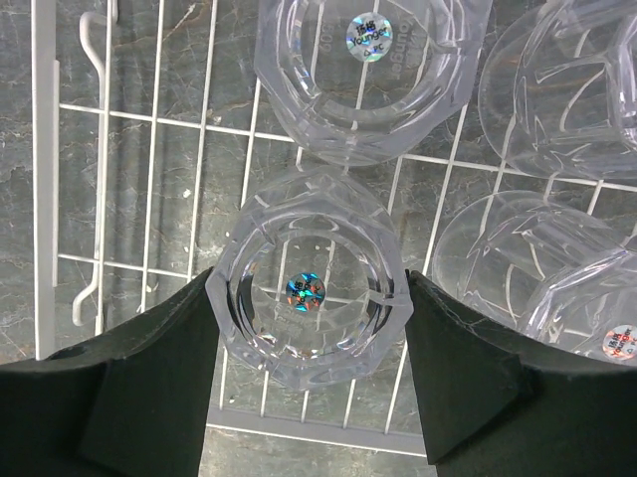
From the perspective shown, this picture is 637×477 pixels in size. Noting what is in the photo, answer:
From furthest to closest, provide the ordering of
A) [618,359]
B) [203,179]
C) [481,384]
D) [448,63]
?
[203,179] → [618,359] → [448,63] → [481,384]

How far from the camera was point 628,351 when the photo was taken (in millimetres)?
130

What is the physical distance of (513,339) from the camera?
0.278ft

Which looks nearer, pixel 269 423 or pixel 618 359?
pixel 618 359

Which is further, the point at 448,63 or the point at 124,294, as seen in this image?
the point at 124,294

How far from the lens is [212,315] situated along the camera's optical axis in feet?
0.397

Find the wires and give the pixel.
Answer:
(45, 179)

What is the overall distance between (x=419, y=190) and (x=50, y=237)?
220 mm

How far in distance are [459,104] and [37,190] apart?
0.208m

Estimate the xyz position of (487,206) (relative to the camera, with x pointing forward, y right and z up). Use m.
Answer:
(0.250, 0.109, 0.022)

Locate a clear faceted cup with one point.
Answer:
(309,303)

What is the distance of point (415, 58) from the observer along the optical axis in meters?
0.108

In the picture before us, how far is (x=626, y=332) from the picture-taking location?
128 millimetres

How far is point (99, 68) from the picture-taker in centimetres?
20.8

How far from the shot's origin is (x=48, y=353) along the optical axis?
0.754ft

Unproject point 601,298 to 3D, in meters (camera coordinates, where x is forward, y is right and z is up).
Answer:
(0.126, 0.093, -0.019)

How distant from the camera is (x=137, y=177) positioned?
0.838ft

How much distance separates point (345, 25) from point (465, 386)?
9.8 centimetres

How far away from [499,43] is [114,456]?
10.36 inches
